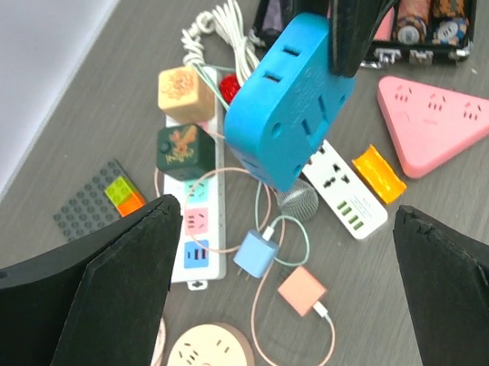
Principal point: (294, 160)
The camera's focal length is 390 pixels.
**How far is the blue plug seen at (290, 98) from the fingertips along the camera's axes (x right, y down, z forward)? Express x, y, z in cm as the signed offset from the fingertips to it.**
(0.2, -4.0, -1.0)

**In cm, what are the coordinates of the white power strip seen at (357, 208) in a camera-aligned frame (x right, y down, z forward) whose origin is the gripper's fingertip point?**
(7.8, 3.9, 31.6)

